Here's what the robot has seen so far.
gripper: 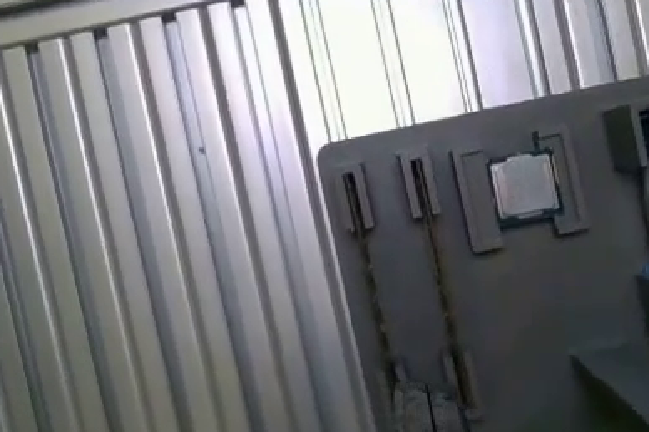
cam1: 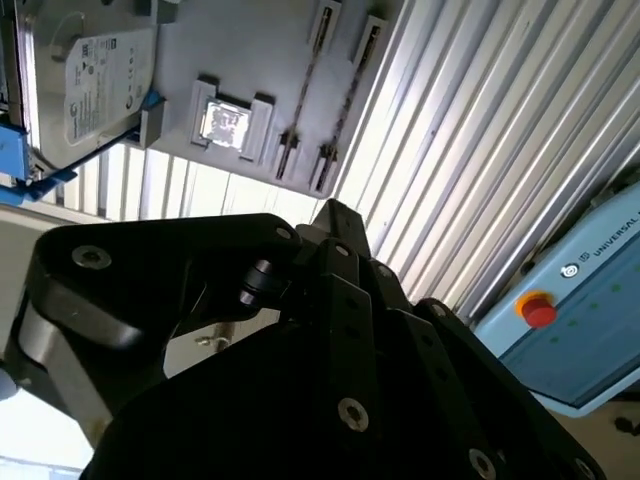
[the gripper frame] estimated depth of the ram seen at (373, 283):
14.4in.
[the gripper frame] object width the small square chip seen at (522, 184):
1.3in.
